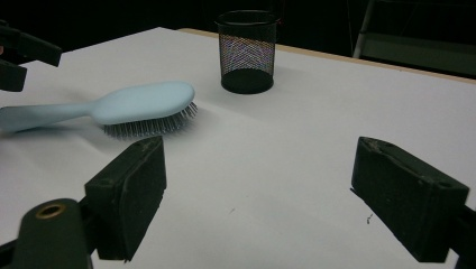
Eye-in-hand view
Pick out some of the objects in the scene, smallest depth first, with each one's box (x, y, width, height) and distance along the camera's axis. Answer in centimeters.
1. light blue hairbrush: [0, 81, 198, 58], 25.6 cm
2. black mesh pen holder: [216, 10, 61, 84], 30.8 cm

